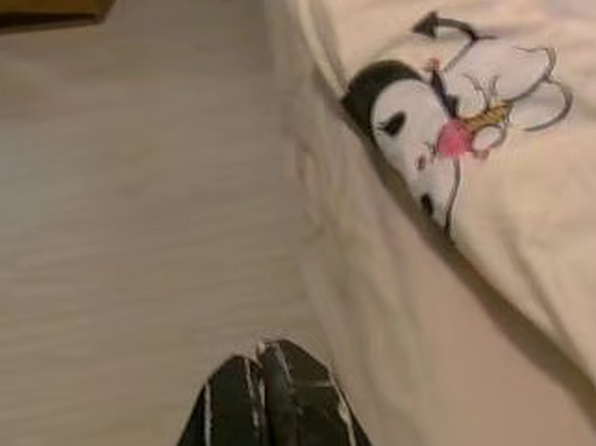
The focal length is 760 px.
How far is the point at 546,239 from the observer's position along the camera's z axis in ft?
1.561

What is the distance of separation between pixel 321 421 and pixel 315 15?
1.974ft

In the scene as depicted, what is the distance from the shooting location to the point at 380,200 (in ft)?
2.041

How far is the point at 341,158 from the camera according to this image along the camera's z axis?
0.672 m

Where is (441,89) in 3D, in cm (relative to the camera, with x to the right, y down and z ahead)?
(9.9, -9.2, 55.5)

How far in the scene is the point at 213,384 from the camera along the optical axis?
0.300ft

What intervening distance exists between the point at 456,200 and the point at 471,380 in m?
0.120

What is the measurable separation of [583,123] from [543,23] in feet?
0.279

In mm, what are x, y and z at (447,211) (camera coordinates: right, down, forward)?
(99, -6, 525)

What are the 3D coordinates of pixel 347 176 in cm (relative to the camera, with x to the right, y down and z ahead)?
(4.1, -3.8, 66.0)

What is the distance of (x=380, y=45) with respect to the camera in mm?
595

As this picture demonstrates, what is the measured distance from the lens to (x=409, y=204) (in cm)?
61.3

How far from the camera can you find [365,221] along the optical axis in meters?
0.621

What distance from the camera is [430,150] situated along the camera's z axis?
1.785 feet

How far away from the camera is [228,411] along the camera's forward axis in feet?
0.285

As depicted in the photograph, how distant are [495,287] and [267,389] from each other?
0.436 m
